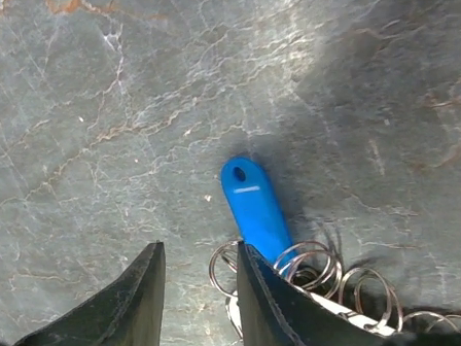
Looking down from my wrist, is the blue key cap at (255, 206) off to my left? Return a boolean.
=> false
